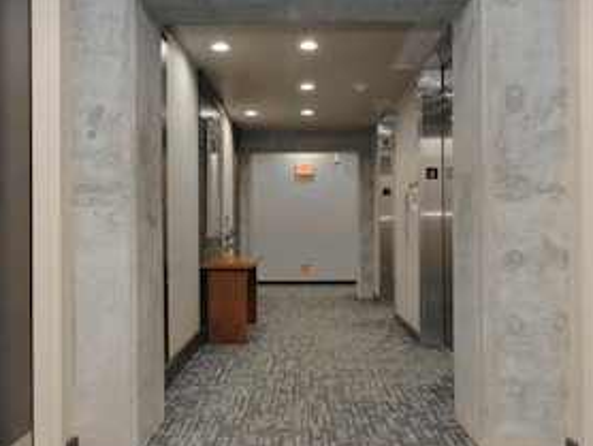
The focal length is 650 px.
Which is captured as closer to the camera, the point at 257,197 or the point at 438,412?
the point at 438,412

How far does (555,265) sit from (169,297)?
2838 mm

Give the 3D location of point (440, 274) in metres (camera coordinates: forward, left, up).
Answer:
(6.24, -1.39, -0.50)

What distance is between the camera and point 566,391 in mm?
3162

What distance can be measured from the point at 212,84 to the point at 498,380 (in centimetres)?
524

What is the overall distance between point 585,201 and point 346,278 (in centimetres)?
1018

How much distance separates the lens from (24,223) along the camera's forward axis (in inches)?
118

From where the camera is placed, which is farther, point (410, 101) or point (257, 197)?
point (257, 197)

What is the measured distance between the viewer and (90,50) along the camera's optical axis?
3.24 meters

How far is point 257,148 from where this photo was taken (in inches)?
441

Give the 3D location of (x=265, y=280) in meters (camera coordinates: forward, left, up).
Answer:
(13.04, 0.61, -1.16)

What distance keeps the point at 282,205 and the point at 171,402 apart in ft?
29.6

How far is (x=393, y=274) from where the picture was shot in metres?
8.89

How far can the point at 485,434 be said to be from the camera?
321cm

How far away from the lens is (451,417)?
3.87 m

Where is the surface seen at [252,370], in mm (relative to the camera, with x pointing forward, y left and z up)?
(5243, 348, -1191)

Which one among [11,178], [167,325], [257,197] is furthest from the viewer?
[257,197]

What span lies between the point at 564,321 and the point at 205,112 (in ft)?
16.6

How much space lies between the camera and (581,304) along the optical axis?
302 centimetres

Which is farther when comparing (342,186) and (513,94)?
(342,186)

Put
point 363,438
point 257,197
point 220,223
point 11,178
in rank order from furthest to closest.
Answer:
point 257,197, point 220,223, point 363,438, point 11,178

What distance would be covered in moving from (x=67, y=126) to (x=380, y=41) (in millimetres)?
3390

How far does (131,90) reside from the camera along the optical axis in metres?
3.24
